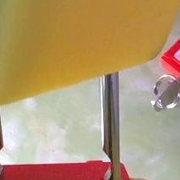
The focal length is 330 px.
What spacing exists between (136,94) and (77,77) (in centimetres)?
19.7

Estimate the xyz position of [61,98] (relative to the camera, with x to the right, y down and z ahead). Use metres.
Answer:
(-0.023, 0.006, 0.262)

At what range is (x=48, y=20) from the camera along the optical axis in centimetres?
4.5

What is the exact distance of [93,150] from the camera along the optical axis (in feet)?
0.812

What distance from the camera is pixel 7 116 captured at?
271mm

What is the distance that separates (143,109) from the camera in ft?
0.801

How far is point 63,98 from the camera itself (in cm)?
26.1

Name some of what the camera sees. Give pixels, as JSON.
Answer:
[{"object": "small metal ring", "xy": [165, 95]}]

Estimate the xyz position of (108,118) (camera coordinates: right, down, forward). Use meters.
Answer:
(0.004, 0.007, 0.079)

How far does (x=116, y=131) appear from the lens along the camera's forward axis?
0.080 m

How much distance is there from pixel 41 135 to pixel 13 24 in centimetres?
22.4

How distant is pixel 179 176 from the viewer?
23.0 centimetres

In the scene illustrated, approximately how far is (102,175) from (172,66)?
0.499 feet

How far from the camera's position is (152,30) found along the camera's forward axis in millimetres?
62
